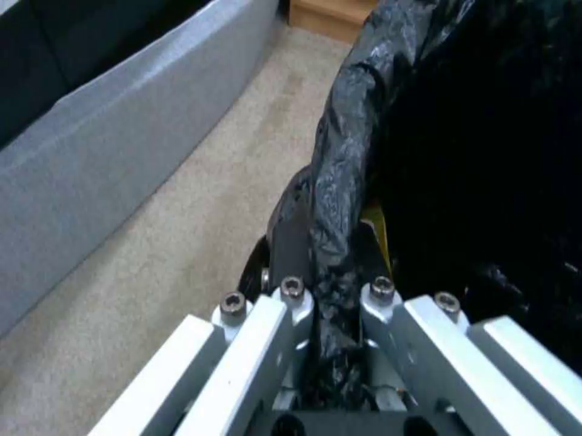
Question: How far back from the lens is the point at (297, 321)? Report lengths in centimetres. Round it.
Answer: 9 centimetres

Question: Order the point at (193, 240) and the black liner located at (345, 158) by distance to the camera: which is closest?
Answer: the black liner located at (345, 158)

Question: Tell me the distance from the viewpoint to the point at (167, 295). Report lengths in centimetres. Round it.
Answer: 47 centimetres

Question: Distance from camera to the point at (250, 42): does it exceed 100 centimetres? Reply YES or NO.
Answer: NO

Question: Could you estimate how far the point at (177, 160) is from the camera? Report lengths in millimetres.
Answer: 585 millimetres

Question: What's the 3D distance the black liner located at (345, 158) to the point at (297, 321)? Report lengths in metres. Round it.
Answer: 0.05 metres

